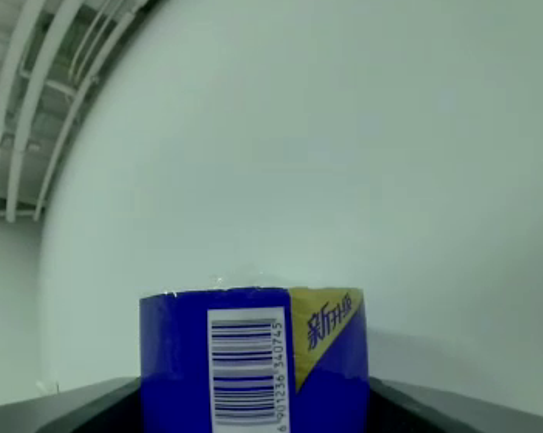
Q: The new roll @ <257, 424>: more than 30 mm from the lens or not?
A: Yes.
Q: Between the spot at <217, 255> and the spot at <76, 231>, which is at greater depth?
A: spot at <76, 231>
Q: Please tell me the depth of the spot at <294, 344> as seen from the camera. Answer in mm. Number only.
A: 68
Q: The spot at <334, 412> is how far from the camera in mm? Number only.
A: 62
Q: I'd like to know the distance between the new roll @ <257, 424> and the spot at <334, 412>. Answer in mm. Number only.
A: 28
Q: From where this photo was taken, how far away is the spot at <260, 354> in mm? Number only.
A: 65
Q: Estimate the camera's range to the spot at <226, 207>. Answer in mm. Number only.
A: 233
